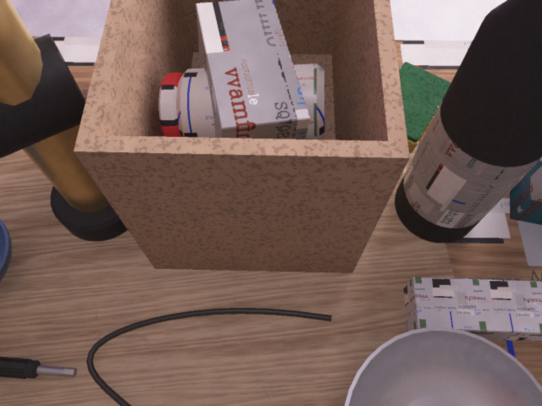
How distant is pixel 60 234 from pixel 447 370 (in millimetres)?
404

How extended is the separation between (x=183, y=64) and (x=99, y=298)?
0.895 ft

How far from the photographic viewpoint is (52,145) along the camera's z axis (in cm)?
36.6

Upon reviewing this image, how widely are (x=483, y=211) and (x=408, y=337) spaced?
0.434ft

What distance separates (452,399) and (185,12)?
0.490 metres

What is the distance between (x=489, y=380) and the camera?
416 millimetres

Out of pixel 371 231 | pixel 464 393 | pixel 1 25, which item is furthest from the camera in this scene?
pixel 464 393

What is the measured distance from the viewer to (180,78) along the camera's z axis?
402 mm

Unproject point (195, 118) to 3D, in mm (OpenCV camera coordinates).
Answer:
(-62, -69, 387)

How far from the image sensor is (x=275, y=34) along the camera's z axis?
382 millimetres

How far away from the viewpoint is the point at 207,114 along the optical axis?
0.385 meters

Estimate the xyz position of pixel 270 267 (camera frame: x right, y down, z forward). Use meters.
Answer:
(0.000, 0.064, 0.468)

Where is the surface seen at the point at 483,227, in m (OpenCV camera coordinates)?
(0.225, 0.026, 0.502)

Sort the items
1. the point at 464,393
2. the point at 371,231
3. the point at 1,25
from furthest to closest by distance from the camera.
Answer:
the point at 464,393
the point at 371,231
the point at 1,25

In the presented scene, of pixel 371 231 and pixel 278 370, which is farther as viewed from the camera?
pixel 278 370

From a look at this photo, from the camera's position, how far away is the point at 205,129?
0.391 meters

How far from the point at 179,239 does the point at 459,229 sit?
267mm

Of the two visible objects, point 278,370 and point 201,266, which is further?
point 201,266

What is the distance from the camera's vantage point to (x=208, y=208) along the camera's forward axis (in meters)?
0.349

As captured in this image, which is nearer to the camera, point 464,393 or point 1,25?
point 1,25

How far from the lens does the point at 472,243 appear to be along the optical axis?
49.4 centimetres

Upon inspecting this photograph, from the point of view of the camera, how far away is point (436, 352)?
425mm

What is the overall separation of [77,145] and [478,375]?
379mm
